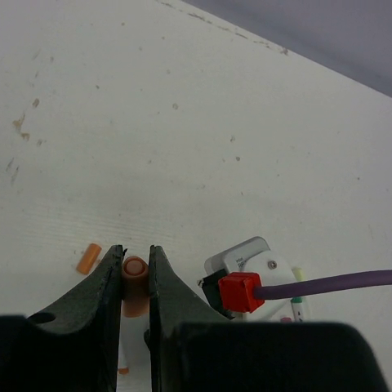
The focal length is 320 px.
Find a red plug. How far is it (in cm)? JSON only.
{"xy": [240, 291], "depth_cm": 18.5}
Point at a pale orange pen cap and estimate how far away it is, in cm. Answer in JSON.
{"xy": [136, 272], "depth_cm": 12.2}
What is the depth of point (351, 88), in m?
0.561
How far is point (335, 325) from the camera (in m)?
0.034
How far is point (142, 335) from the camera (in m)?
0.328
